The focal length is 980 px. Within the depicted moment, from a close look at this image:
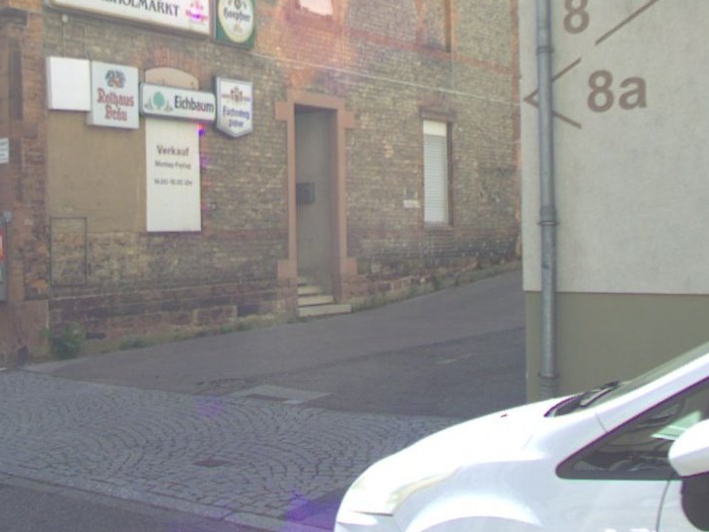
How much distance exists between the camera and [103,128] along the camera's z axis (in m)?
12.6

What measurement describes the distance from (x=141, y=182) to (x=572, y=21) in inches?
284

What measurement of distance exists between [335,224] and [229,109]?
133 inches

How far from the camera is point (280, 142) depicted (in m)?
15.7

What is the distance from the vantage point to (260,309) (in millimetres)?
15274

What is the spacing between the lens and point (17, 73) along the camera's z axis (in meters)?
11.5

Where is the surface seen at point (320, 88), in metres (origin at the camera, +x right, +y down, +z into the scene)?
(-0.58, -2.90, 16.63)

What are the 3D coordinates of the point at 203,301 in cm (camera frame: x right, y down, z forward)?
(-221, 50, 1425)

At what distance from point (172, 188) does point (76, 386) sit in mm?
3939

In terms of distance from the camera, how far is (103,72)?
40.9 feet

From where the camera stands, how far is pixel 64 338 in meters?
12.1

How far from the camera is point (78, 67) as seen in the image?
1214 centimetres

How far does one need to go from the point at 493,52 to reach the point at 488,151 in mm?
2108

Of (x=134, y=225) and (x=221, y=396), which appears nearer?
(x=221, y=396)

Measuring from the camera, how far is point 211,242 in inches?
569

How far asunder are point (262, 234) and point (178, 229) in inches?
72.7

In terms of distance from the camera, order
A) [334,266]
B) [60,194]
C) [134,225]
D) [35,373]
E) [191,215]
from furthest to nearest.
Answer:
[334,266]
[191,215]
[134,225]
[60,194]
[35,373]

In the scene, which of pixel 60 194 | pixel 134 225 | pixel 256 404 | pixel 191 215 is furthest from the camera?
pixel 191 215

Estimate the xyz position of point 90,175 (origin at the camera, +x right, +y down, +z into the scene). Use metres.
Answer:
(-3.44, -1.15, 12.47)

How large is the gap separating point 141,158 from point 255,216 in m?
2.55

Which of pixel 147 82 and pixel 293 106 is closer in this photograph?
pixel 147 82

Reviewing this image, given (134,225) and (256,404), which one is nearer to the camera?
(256,404)

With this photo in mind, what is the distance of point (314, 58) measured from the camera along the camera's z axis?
54.1ft
